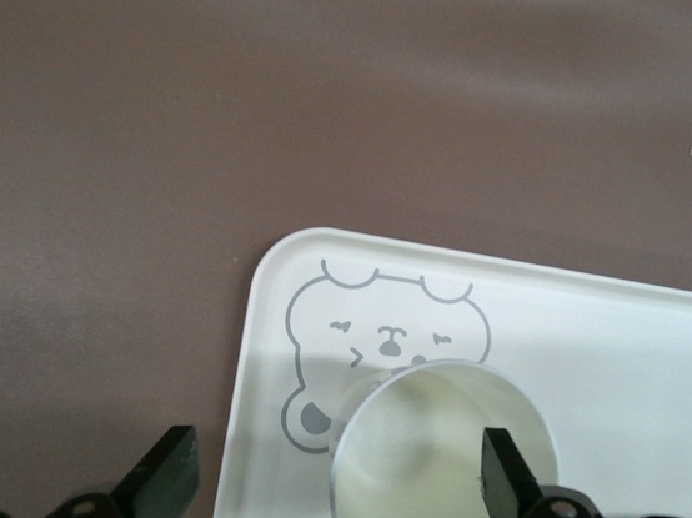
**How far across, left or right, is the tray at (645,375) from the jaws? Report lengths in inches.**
right: 6.3

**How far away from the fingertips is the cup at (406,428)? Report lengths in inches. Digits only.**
2.7

